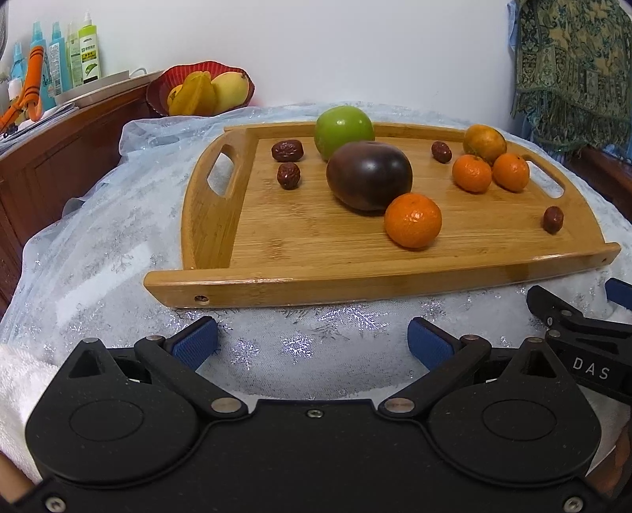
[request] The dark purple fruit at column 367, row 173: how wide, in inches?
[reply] 2.5 inches
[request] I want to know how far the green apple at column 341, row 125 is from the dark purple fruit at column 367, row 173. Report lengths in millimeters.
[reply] 88 millimeters
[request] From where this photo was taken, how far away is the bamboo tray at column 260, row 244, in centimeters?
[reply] 19.2 centimeters
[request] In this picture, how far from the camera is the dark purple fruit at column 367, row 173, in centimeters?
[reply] 19.1 centimeters
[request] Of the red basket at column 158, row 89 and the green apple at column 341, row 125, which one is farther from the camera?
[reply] the red basket
